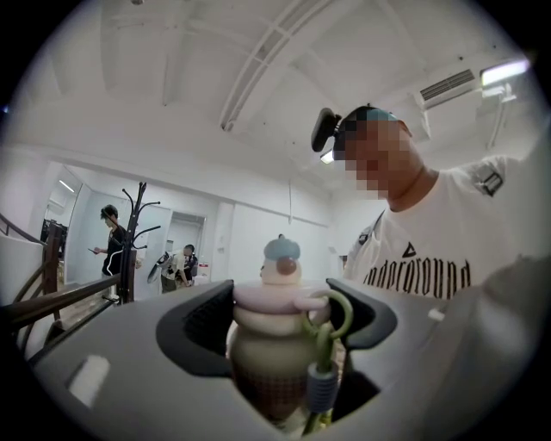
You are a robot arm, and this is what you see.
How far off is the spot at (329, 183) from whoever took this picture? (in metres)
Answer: 3.13
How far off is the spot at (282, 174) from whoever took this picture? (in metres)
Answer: 2.53
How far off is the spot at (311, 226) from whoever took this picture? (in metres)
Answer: 2.77
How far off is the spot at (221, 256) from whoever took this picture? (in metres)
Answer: 2.01
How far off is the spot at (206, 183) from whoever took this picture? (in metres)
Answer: 1.63
